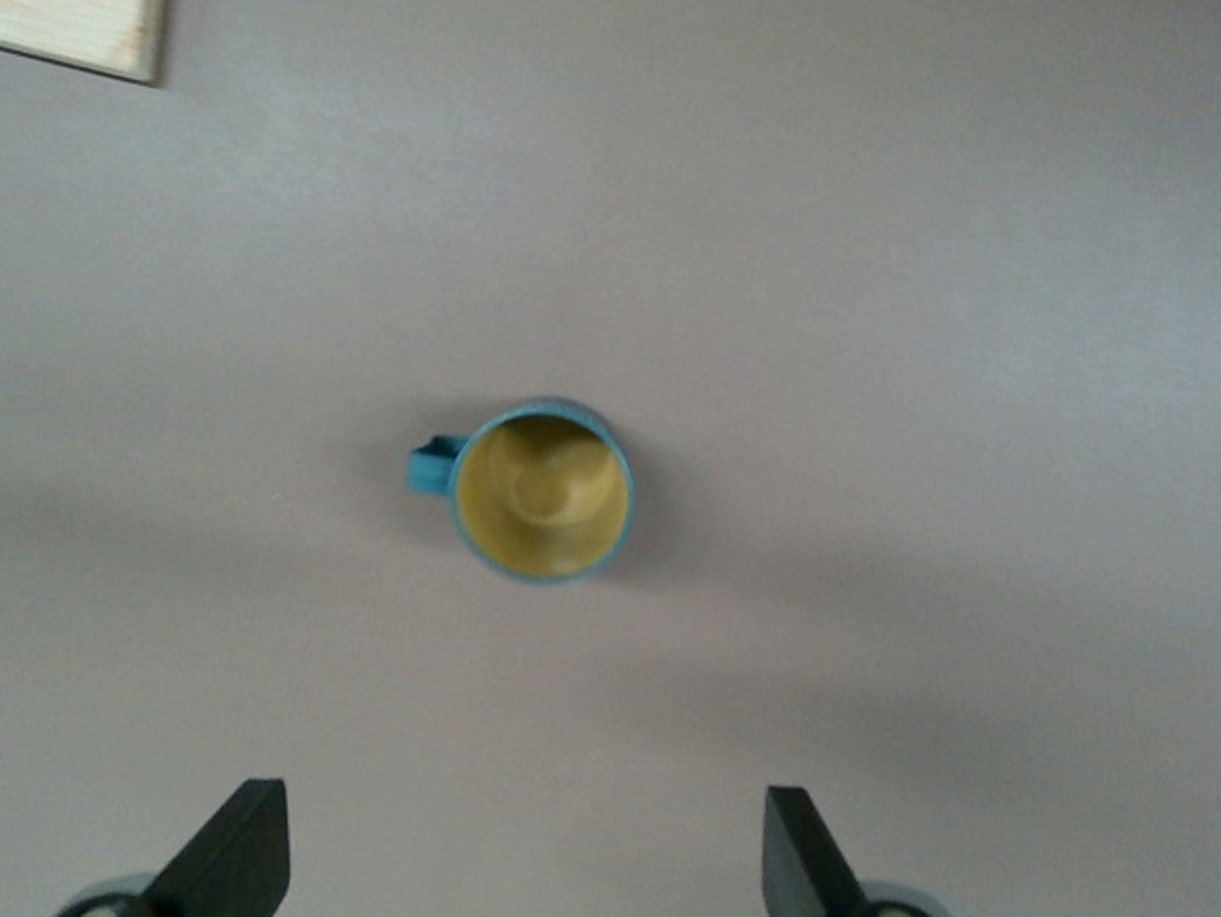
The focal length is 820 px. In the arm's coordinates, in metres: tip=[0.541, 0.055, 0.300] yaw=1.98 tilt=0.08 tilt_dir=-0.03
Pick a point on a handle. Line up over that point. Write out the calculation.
Handle: at (435, 460)
Where the gripper would land: (580, 511)
Gap right in the picture: about -0.064 m
Gap up in the picture: about 0.041 m
Picture right, in the arm's axes = (cos(yaw), sin(yaw)) = (cos(1.98), sin(1.98)) = (-0.398, 0.917)
Picture up, in the arm's axes = (-sin(yaw), cos(yaw)) = (-0.917, -0.398)
Move = gap right * picture right + gap up * picture up = -0.064 * (-0.398, 0.917) + 0.041 * (-0.917, -0.398) = (-0.012, -0.075) m
Goal = tip + move = (0.541, 0.055) + (-0.012, -0.075) = (0.529, -0.020) m
Distance to move = sqrt((-0.012)^2 + (-0.075)^2) = 0.076 m
Lined up before moving (within 0.02 m)? 0.076 >= 0.02, so no
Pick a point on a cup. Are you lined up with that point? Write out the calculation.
Cup: at (542, 492)
Where the gripper would land: (580, 511)
Gap right in the picture: about -0.022 m
Gap up in the picture: about 0.012 m
Picture right, in the arm's axes = (cos(yaw), sin(yaw)) = (cos(1.98), sin(1.98)) = (-0.398, 0.917)
Picture up, in the arm's axes = (-sin(yaw), cos(yaw)) = (-0.917, -0.398)
Move = gap right * picture right + gap up * picture up = -0.022 * (-0.398, 0.917) + 0.012 * (-0.917, -0.398) = (-0.002, -0.025) m
Goal = tip + move = (0.541, 0.055) + (-0.002, -0.025) = (0.539, 0.030) m
Distance to move = sqrt((-0.002)^2 + (-0.025)^2) = 0.025 m
Lined up (within 0.02 m)? 0.025 >= 0.02, so no
